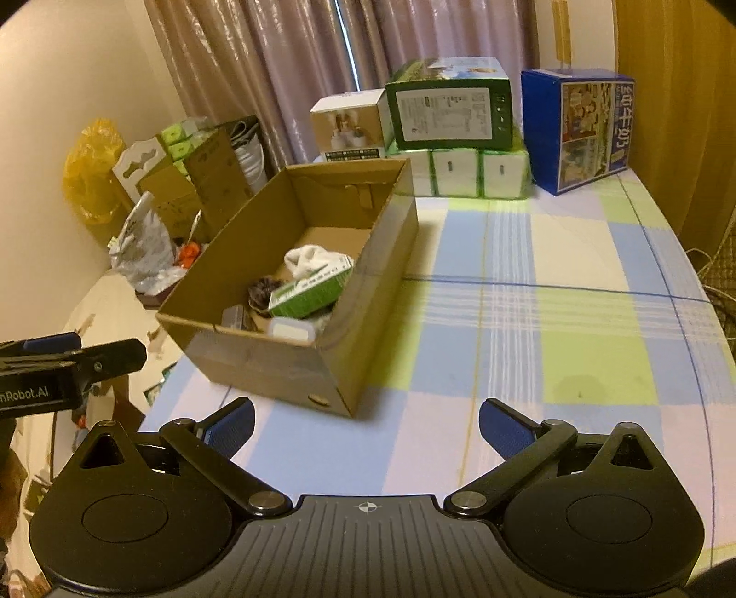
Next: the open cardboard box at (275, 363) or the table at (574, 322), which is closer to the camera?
The open cardboard box.

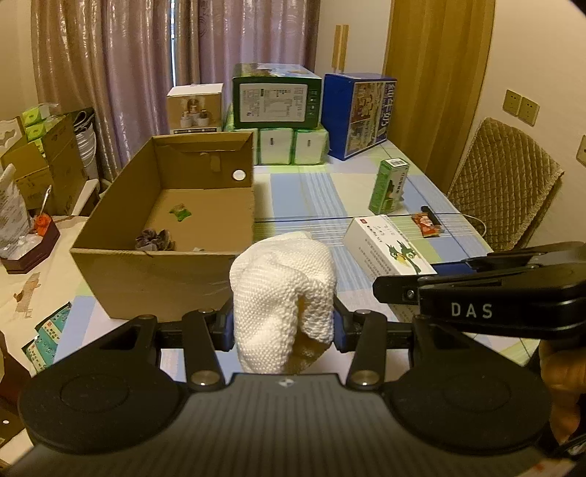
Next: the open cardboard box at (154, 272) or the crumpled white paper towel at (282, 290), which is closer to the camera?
The crumpled white paper towel.

